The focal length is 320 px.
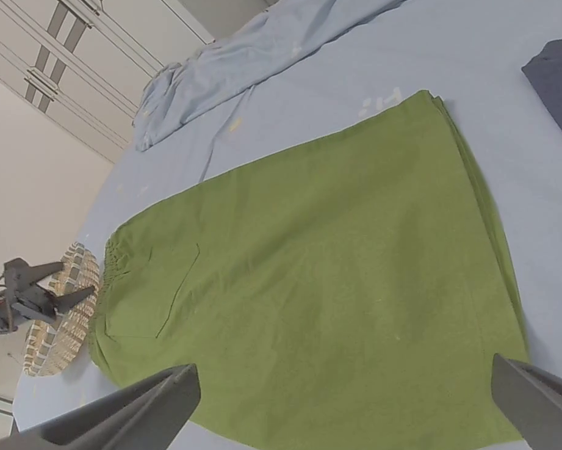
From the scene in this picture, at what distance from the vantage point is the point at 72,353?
1.631 ft

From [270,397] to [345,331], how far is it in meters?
0.068

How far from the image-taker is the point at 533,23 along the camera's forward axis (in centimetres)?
21.3

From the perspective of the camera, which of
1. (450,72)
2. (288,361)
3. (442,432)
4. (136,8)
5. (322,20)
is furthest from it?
(136,8)

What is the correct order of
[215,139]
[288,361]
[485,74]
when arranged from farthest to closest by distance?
[215,139], [485,74], [288,361]

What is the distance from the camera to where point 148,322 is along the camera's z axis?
0.334 meters

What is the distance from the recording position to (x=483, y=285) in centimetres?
15.2

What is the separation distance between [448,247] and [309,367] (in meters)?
0.117

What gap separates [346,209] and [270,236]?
0.073m

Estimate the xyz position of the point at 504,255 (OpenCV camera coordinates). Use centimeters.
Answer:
(13.1, 1.9, 15.6)

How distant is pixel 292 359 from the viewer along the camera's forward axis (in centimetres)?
20.1

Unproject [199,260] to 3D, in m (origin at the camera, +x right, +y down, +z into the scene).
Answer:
(-0.088, 0.037, 0.336)

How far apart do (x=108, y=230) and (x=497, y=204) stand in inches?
33.28

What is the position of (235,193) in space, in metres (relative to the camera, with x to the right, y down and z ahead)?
(-0.051, -0.035, 0.353)

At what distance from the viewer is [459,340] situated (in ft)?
0.475

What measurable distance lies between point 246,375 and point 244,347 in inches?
0.83

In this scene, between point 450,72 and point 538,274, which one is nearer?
point 538,274

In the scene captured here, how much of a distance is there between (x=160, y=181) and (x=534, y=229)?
67.6cm

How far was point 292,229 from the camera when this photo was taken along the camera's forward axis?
0.870 feet

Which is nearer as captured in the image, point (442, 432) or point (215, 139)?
point (442, 432)

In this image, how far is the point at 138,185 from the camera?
2.605ft

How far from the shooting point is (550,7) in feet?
0.674

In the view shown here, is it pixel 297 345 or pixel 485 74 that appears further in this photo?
pixel 485 74
